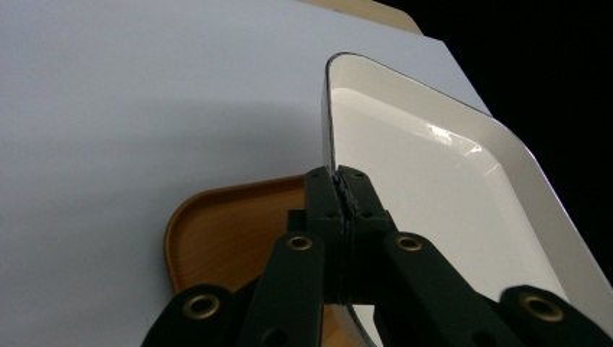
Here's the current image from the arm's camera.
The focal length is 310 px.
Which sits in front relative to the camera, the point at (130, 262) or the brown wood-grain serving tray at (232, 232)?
The point at (130, 262)
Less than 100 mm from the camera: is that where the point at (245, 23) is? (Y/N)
N
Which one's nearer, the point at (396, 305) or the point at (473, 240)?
The point at (396, 305)
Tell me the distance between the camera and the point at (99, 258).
Approx. 157 mm
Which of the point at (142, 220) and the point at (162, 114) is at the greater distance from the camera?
The point at (162, 114)
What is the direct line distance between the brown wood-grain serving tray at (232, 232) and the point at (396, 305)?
Approx. 145 mm
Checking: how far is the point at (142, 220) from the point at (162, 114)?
Approx. 76 mm
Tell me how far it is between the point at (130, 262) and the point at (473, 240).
Approx. 185 mm
